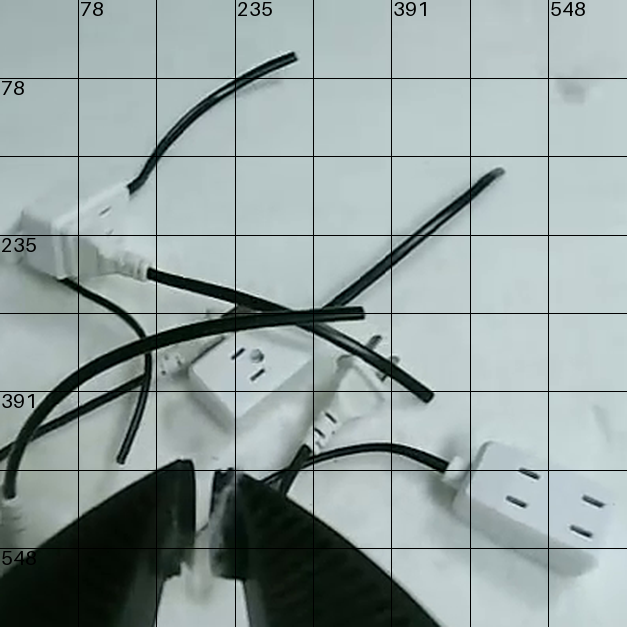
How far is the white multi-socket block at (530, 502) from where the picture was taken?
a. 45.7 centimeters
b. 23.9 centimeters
b
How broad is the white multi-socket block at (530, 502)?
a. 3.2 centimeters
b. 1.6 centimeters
a
